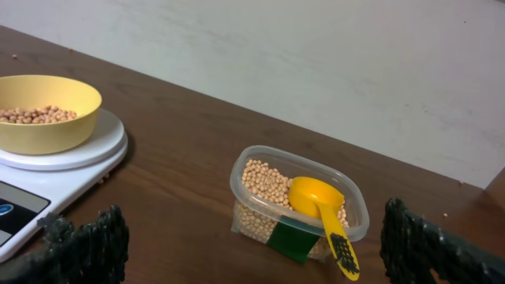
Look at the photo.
In gripper-forward terms, how far away is the pale yellow bowl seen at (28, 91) from the tips? Answer in cm. Answer in a sentence.
=> The pale yellow bowl lies ahead of the gripper tips, along the gripper axis, by 23 centimetres.
lateral offset of the pale yellow bowl from the gripper fingers? Answer in cm. Answer in a sentence.
=> The side-to-side move that centers the gripper on the pale yellow bowl is 27 centimetres left.
For alignment with the yellow scoop, is a left correction of the hand required? Write 1 for yes and 0 for no.
=> 0
Gripper needs to go left or right to reach the white scale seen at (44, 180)? Answer in a sentence.
=> To center on the white scale, the arm must translate left.
What's the camera depth reading for the yellow scoop? Answer in cm. Answer in a sentence.
=> The camera sees the yellow scoop at a depth of 29 centimetres.
